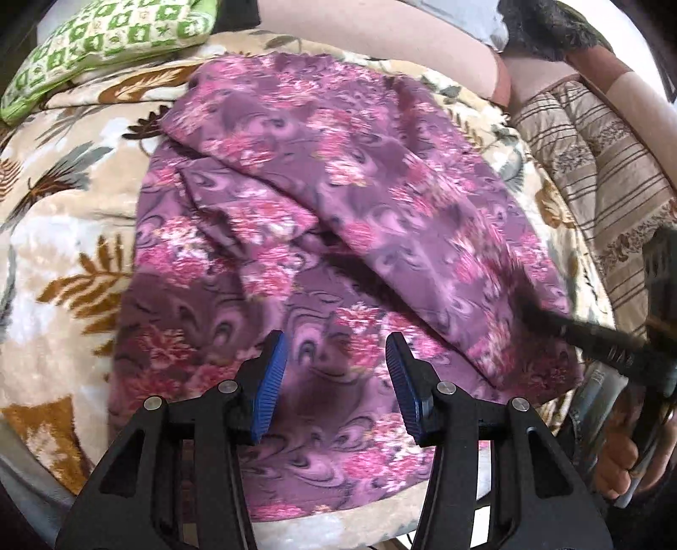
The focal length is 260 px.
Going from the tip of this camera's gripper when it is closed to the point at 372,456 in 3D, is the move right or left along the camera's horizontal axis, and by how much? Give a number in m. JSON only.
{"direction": "right", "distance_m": 0.021}

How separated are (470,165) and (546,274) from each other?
17.1 centimetres

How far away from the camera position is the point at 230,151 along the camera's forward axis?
5.78 inches

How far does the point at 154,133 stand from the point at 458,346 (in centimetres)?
34.0

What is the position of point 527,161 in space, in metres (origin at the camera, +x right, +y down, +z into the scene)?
(0.427, -0.258, 0.419)

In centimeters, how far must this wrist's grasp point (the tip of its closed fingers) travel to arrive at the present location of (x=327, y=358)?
1.8

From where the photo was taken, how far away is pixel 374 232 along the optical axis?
0.14 meters

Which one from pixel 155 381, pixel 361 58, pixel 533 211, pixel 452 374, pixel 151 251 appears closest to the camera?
pixel 155 381

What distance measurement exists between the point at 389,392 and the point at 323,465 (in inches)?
2.28

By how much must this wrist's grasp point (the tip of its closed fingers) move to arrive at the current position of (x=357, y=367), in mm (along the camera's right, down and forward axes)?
(13, 18, 14)

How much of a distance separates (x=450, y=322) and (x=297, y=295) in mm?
97

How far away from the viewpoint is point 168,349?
0.09 meters

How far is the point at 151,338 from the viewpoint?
0.285 ft

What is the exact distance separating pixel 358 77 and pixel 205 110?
1.014 ft

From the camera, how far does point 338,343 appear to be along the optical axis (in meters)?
0.15

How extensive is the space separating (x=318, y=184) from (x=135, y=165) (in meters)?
0.18

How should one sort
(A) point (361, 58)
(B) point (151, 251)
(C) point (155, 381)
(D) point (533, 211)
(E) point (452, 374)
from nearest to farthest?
(C) point (155, 381), (B) point (151, 251), (E) point (452, 374), (D) point (533, 211), (A) point (361, 58)

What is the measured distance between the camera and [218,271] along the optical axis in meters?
0.14

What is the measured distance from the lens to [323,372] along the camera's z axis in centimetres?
13.9

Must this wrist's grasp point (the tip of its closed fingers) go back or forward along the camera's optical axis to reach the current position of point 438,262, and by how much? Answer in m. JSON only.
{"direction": "forward", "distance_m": 0.023}

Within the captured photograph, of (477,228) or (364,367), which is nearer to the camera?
(364,367)

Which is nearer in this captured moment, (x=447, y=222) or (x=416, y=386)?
(x=416, y=386)

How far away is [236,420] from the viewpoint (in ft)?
0.21

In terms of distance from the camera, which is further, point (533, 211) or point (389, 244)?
point (533, 211)

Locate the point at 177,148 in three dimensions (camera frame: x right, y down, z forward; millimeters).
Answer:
(-126, -103, 162)

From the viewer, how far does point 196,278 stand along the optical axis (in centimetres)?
13.8

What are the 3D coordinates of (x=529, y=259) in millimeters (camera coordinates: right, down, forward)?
(211, -20, 226)
